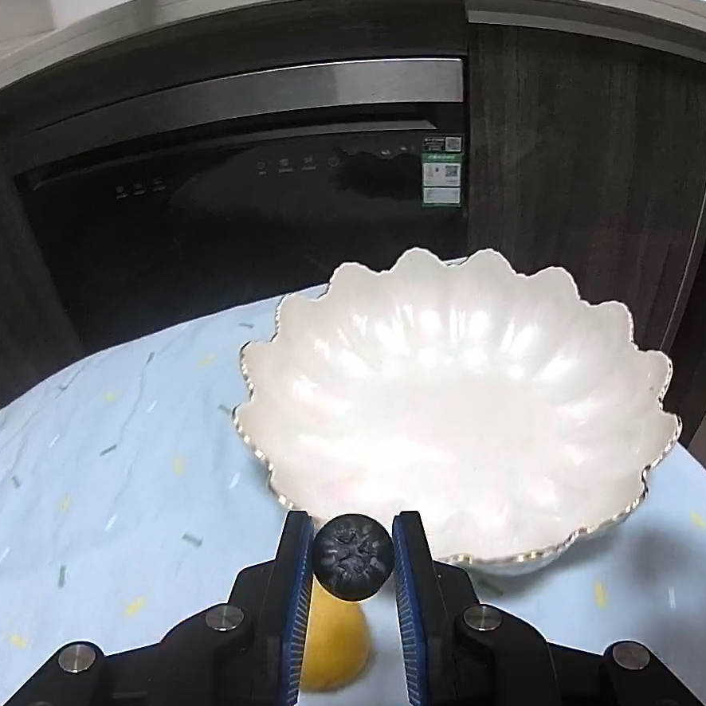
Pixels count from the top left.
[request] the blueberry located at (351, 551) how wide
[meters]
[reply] 0.021 m
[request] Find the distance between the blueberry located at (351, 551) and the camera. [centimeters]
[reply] 11.5 cm
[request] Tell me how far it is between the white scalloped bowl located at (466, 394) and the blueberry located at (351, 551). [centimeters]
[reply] 26.7 cm
